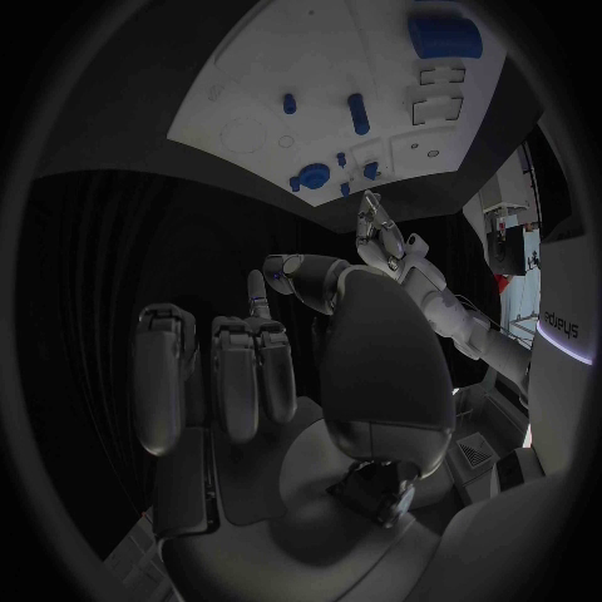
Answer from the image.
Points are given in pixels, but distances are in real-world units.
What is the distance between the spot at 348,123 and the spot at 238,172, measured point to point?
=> Looks like 192 mm.
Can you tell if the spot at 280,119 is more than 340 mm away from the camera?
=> No.
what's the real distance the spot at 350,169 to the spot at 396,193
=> About 207 mm apart.
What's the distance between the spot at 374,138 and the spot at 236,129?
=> Straight line: 202 mm.
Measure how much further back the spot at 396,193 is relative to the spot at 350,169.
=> Depth difference is 104 mm.
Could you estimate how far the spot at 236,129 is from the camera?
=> Somewhere near 164 mm.
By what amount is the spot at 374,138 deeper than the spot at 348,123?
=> Depth difference is 36 mm.
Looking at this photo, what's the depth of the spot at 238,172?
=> Roughly 255 mm from the viewpoint.
